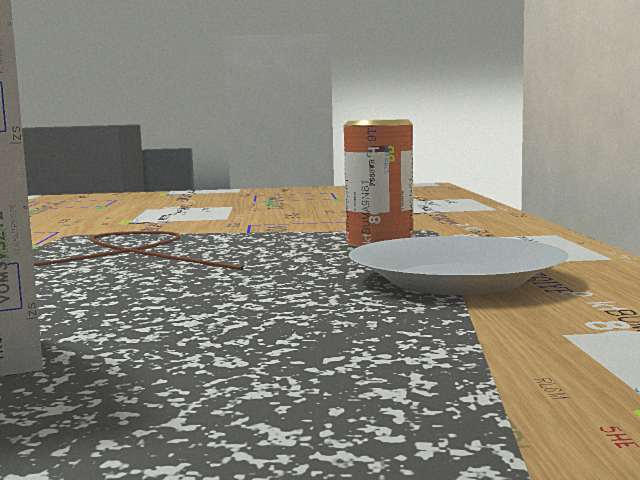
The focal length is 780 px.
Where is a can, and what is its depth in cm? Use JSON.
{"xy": [378, 180], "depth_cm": 72.1}
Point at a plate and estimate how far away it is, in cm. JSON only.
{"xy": [458, 262], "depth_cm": 64.5}
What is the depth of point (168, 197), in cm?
128.3
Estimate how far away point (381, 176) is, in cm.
72.1
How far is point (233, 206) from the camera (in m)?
1.13
